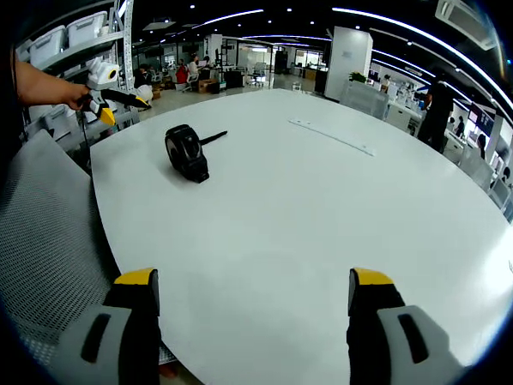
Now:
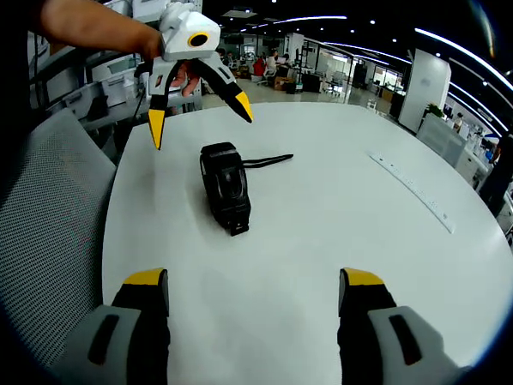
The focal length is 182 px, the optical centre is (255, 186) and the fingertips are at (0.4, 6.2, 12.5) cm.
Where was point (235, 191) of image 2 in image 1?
[195, 150]
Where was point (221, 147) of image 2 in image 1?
[180, 127]
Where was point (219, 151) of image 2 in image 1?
[179, 129]
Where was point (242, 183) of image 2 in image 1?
[198, 146]
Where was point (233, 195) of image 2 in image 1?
[194, 153]
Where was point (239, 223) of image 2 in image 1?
[202, 172]
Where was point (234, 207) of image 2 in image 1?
[197, 161]
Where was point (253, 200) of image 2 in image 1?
[207, 159]
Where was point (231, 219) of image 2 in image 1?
[196, 171]
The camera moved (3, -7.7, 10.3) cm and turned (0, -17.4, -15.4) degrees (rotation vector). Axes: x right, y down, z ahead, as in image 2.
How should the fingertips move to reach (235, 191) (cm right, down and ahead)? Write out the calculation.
Match in image 1: (195, 150)
Lens distortion: too large to triangulate
Depth ≈ 19.4 cm
Right of the camera = (x − centre x) × depth / focal length = (235 − 255) × 19.4 / 182 = -2.1 cm
Down from the camera = (y − centre y) × depth / focal length = (191 − 186) × 19.4 / 182 = 0.5 cm
Offset = (right, down, depth) − fingertips = (-2.1, 0.5, 19.4) − (0.4, 6.2, 12.5) = (-2.5, -5.7, 6.9) cm
Between the fingers? no
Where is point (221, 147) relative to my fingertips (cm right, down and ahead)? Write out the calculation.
Match in image 1: (180, 127)
Lens distortion: too large to triangulate
Depth ≈ 20.4 cm
Right of the camera = (x − centre x) × depth / focal length = (221 − 255) × 20.4 / 182 = -3.8 cm
Down from the camera = (y − centre y) × depth / focal length = (147 − 186) × 20.4 / 182 = -4.4 cm
Offset = (right, down, depth) − fingertips = (-3.8, -4.4, 20.4) − (0.4, 6.2, 12.5) = (-4.2, -10.6, 7.9) cm
Between the fingers? no
